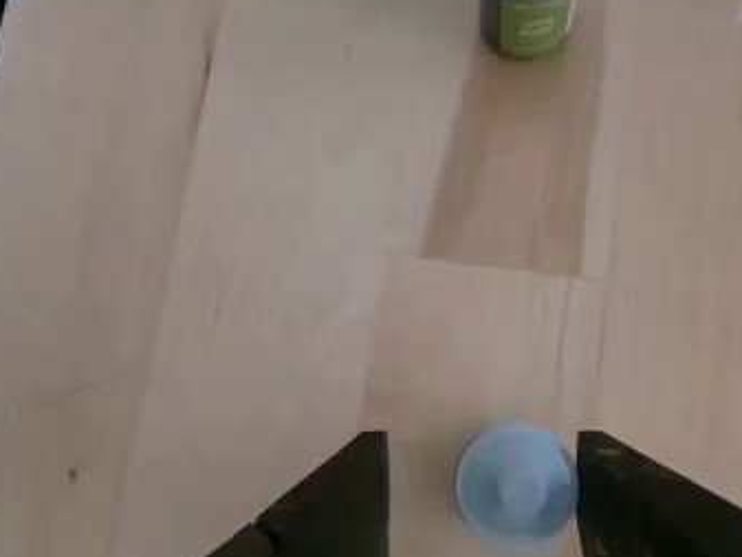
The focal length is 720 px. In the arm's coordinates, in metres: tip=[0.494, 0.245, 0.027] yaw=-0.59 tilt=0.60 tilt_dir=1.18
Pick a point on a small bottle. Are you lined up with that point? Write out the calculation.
Small bottle: pixel (520, 38)
Spot straight below the gripper: (492, 459)
Error right in the image ≈ 0.007 m
Error up in the image ≈ 0.083 m
Image right, in the arm's axes = (cos(yaw), sin(yaw)) = (cos(-0.59), sin(-0.59)) = (0.831, -0.556)
Image up, in the arm's axes = (-sin(yaw), cos(yaw)) = (0.556, 0.831)
Move = error right × image right + error up × image up = 0.007 × (0.831, -0.556) + 0.083 × (0.556, 0.831) = (0.052, 0.065) m
New position = tip + move = (0.494, 0.245) + (0.052, 0.065) = (0.546, 0.310) m
Length of the move = √(0.052² + 0.065²) = 0.083 m
Lined up (within 0.02 m)? 0.083 ≥ 0.02, so no
